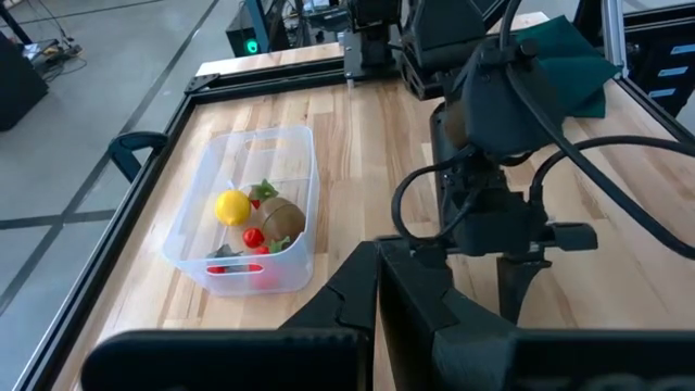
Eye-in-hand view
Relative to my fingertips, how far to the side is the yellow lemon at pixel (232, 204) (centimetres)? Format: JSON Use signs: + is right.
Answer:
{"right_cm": -15.1}
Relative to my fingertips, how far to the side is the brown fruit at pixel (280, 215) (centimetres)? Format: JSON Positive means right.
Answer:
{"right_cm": -9.0}
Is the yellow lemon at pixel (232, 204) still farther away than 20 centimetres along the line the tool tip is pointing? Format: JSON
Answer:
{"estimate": true}
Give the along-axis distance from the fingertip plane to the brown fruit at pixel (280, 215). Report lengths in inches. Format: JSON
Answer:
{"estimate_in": 10.7}
